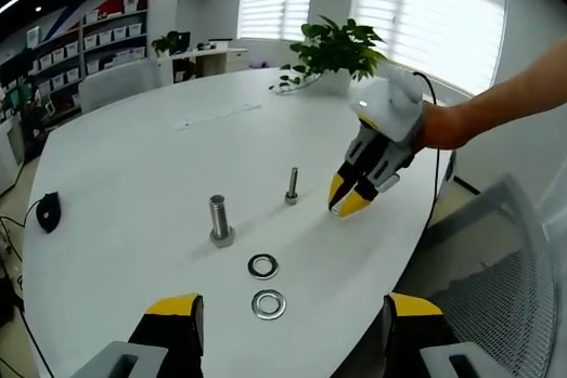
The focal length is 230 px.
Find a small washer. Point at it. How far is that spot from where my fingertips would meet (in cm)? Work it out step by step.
Where the fingertips would meet: pixel (292, 305), depth ≈ 11.6 cm
Small washer: pixel (269, 258), depth ≈ 27.5 cm
Forward = object depth - fingertip depth = 27.5 - 11.6 = 15.9 cm
Right of the fingertips ≈ -2.4 cm
Down from the fingertips ≈ 1.5 cm
Straight-line distance = sqrt(forward^2 + right^2 + down^2) = sqrt(15.9^2 + (-2.4)^2 + 1.5^2) = 16.1 cm
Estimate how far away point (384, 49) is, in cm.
212.0
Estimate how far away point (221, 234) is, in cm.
27.5
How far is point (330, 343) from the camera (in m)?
0.199
